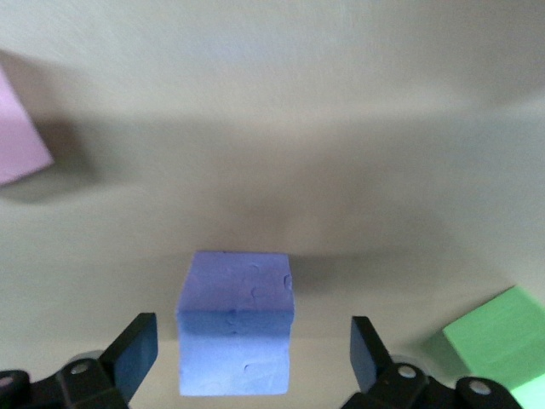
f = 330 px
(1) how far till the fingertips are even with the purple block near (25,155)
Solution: 2.5 centimetres
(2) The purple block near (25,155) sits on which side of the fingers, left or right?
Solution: Left
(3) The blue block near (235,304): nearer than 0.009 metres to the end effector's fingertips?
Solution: No
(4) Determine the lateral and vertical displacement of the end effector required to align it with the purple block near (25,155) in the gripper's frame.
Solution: 12.8 centimetres left, then 9.0 centimetres up
